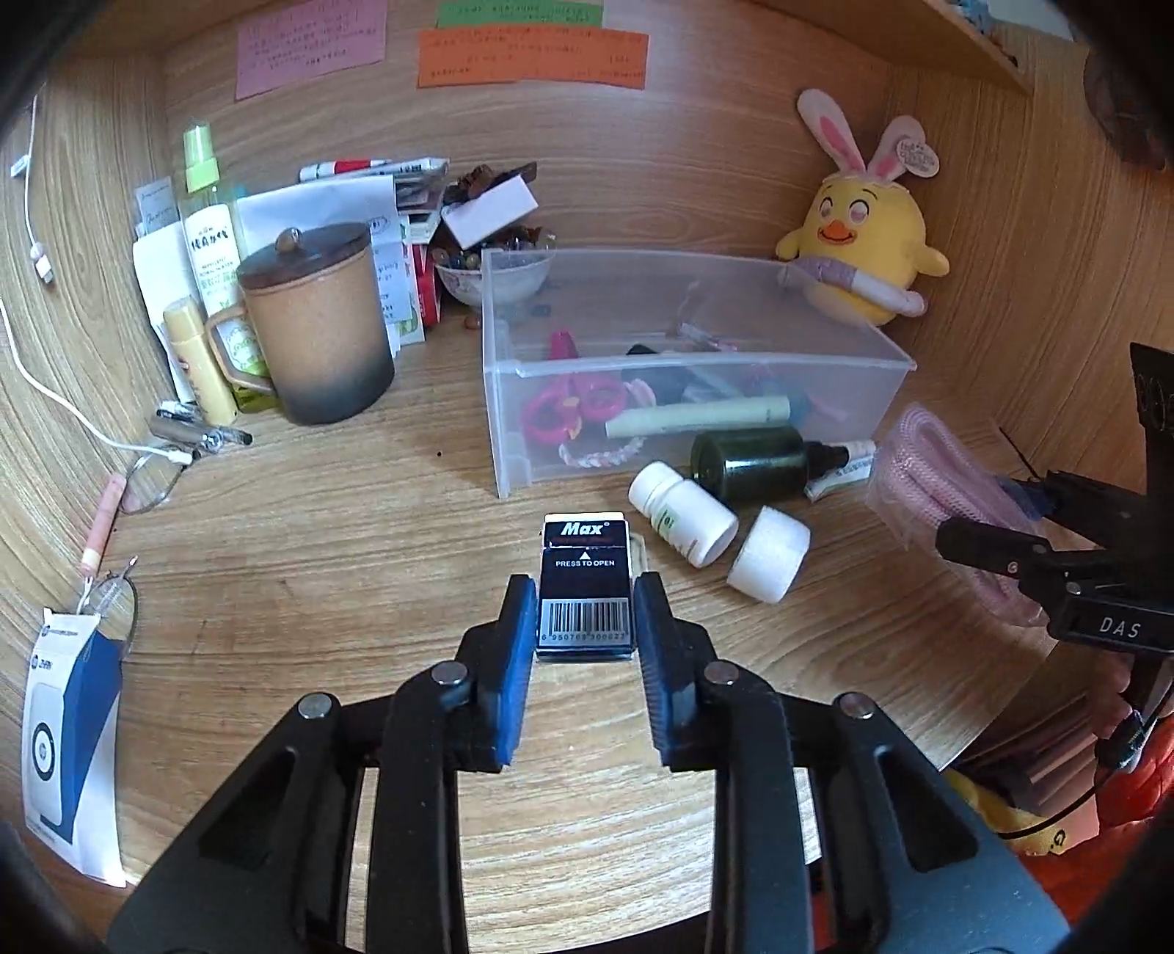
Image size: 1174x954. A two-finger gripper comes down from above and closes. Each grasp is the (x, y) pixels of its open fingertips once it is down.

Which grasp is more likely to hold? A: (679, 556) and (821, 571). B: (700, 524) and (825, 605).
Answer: B

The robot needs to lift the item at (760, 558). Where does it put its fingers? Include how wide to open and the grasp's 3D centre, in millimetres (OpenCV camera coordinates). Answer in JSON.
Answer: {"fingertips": [[712, 550], [801, 599]], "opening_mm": 48, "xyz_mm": [77, 45, 190]}

